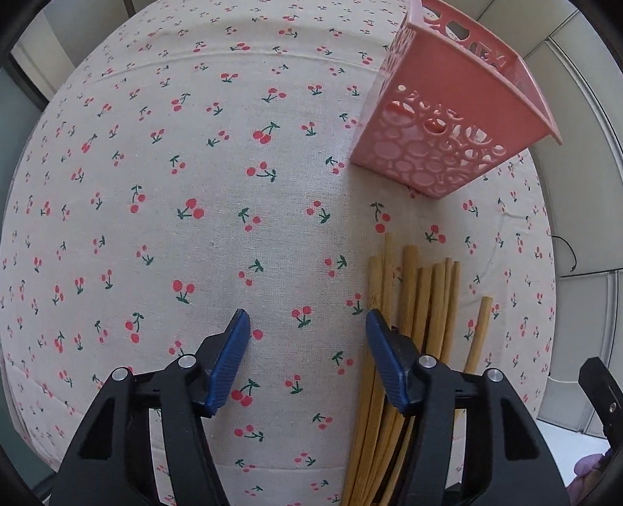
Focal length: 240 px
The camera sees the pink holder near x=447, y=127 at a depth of 3 inches.
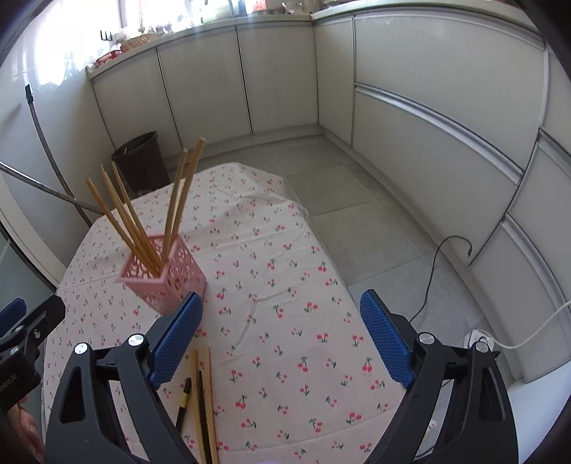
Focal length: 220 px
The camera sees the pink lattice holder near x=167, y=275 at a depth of 8 inches.
